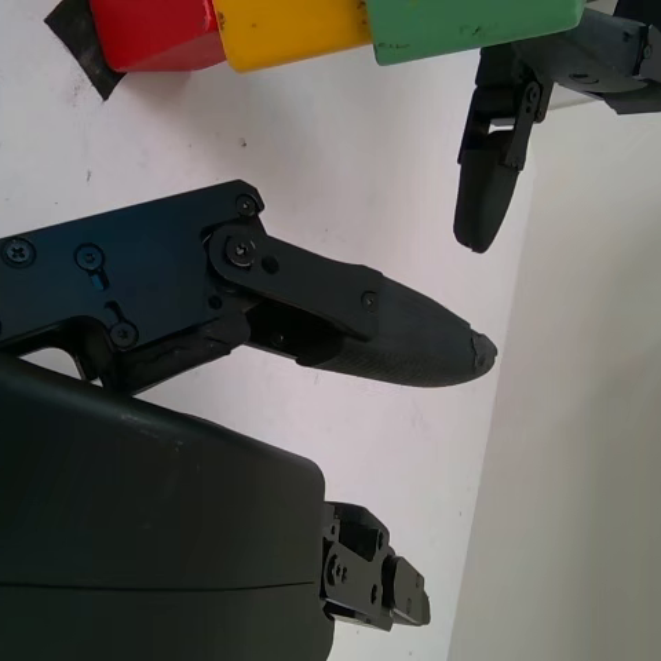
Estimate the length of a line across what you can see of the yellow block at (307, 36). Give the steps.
Actual size: about 4.5 cm
Endpoints: (221, 36), (369, 36)
Apparent size = 369 - 221 = 148 px
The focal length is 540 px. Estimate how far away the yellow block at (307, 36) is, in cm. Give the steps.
Depth = focal length * actual size / apparent size = 540 * 4.5 / 148 = 16.4 cm
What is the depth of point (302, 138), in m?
0.303
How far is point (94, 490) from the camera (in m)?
0.063
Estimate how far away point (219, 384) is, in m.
0.246
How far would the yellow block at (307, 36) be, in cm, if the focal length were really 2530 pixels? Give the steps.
Depth = focal length * actual size / apparent size = 2530 * 4.5 / 148 = 76.9 cm
